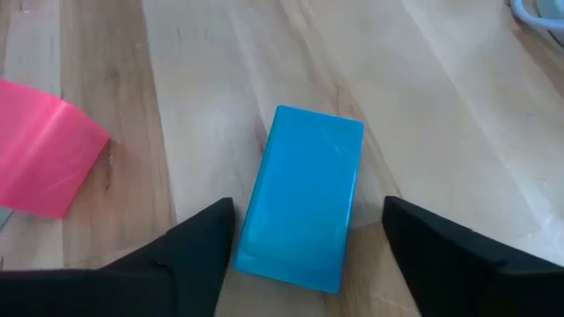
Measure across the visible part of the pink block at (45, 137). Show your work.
Real size ≈ 3.8 cm
Edges: (23, 209), (57, 98)
Size in pixels = √((57 − 23)² + (209 − 98)²) = 116 px
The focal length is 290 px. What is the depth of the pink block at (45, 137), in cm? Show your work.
Distance from the camera = focal length × real size / size in pixels = 290 × 3.8 / 116 = 9.5 cm
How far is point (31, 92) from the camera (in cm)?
9.3
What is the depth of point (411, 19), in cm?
14.6
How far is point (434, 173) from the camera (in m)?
0.116
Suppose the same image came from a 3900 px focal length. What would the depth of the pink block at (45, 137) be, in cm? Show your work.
Distance from the camera = focal length × real size / size in pixels = 3900 × 3.8 / 116 = 127.8 cm
